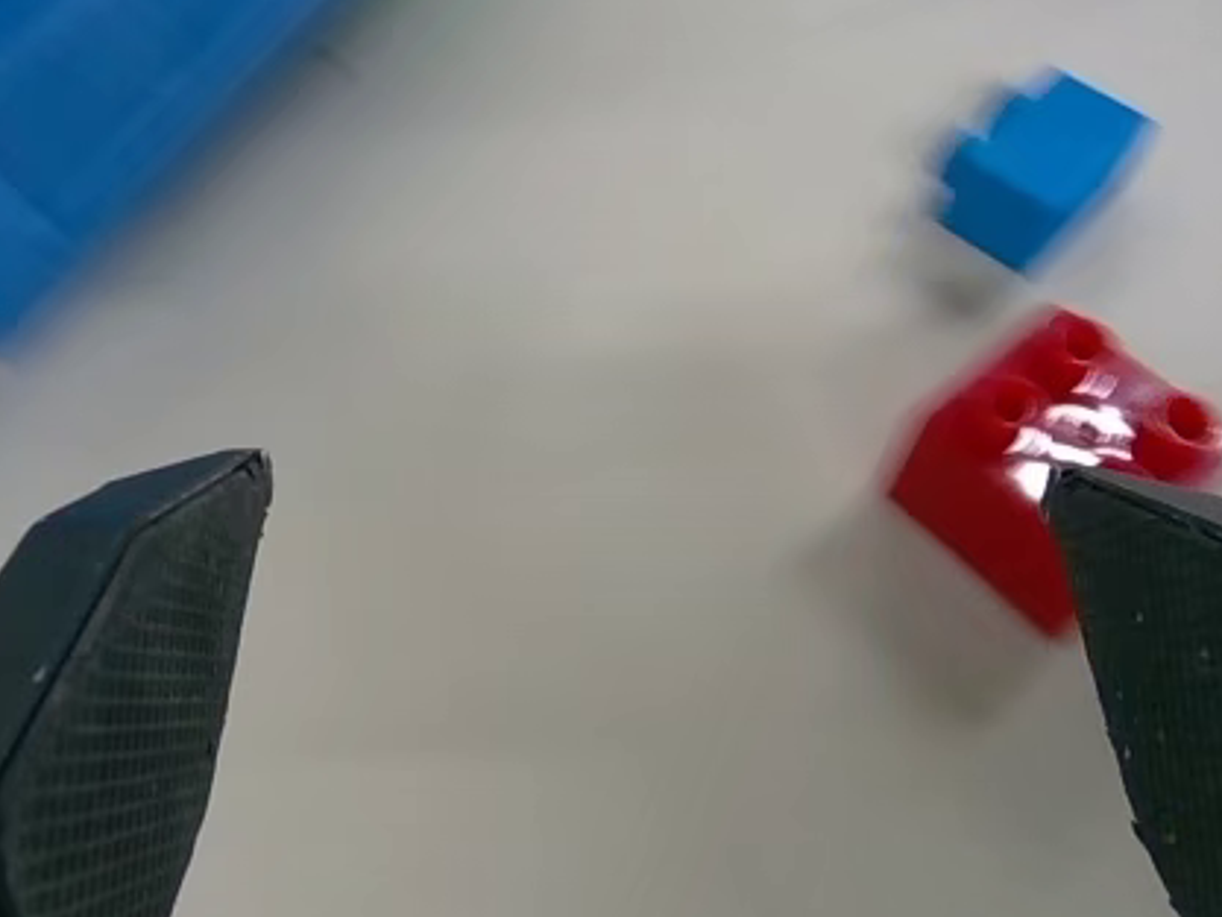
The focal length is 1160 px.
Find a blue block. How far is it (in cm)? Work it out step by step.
Position in the image: (1059, 142)
Endpoints: (962, 236), (1103, 95)
Apparent size = √((1103 − 962)² + (236 − 95)²) = 199 px
Actual size ≈ 3.5 cm
Depth = focal length × actual size ÷ apparent size = 1160 × 3.5 ÷ 199 = 20.4 cm
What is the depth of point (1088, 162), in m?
0.187
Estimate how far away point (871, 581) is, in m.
0.159
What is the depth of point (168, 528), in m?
0.079
